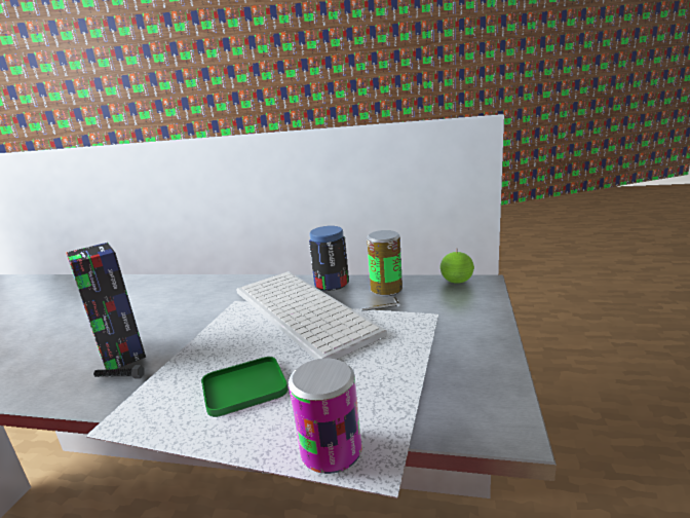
The camera sees the box at pixel [107, 304] at a depth of 0.721 metres.
The distance from the camera to the spot at pixel [553, 503] is 1.410 metres.
From where the picture was taken, the bolt at pixel [121, 372] is about 0.720 metres away.
Going straight from the spot at pixel [111, 322] to the can at pixel [326, 415] covers 0.446 metres.
In camera coordinates, the spot at pixel [630, 508] has a depth of 1.373 metres.
Between the can at pixel [326, 415] and the spot at pixel [245, 384], the object deeper in the scene is the spot at pixel [245, 384].
The z-distance from the camera to the tray at pixel [242, 385] is 0.673 metres.
